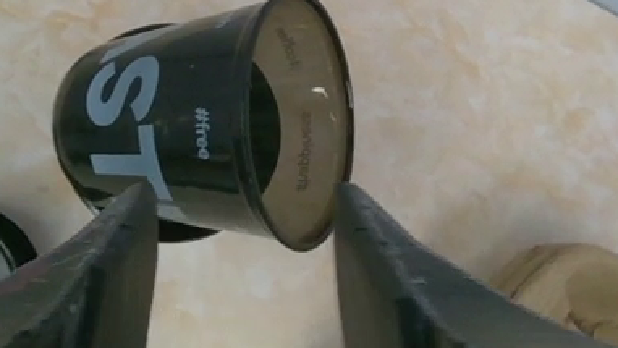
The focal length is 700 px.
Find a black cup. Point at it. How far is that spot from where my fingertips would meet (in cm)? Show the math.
Where the fingertips would meet: pixel (245, 199), depth ≈ 14.9 cm
Black cup: pixel (182, 133), depth ≈ 21.4 cm
Forward = object depth - fingertip depth = 21.4 - 14.9 = 6.5 cm
Right of the fingertips ≈ -2.1 cm
Down from the fingertips ≈ -1.1 cm
Total distance = √(forward² + right² + down²) = √(6.5² + (-2.1)² + (-1.1)²) = 6.9 cm
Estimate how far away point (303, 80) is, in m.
0.250
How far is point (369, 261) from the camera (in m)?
0.105
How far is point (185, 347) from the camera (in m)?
0.387
